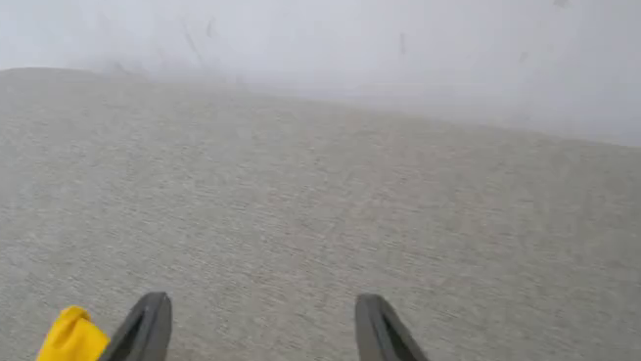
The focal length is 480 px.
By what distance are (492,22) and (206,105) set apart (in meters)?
0.256

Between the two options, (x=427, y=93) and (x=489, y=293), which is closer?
(x=489, y=293)

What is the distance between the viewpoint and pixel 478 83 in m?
0.478

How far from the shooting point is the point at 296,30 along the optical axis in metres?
0.521

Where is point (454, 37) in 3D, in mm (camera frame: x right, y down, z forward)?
(115, -123, 457)

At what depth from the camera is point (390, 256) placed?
0.920 feet

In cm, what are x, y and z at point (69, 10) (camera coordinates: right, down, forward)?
(-33.8, -23.1, 64.7)

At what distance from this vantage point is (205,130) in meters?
0.414

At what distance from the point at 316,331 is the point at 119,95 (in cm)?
36.5

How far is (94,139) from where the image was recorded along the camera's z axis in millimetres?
419

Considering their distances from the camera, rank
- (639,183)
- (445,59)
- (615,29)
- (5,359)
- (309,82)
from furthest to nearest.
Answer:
(309,82) → (445,59) → (615,29) → (639,183) → (5,359)

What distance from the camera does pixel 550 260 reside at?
271 millimetres

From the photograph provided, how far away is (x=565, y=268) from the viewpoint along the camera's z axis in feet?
0.875

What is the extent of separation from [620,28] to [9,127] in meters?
0.541

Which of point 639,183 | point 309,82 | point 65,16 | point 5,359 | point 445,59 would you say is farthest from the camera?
point 65,16

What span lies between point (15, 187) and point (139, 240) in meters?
0.150

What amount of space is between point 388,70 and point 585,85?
0.172m

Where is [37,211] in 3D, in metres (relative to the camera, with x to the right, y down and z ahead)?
(-0.214, 0.022, 0.344)

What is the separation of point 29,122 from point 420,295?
1.375 ft

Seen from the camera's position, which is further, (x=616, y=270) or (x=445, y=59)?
(x=445, y=59)

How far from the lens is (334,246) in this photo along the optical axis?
291 mm

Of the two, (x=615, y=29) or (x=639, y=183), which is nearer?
(x=639, y=183)

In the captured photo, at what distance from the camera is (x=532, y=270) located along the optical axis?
0.874 feet
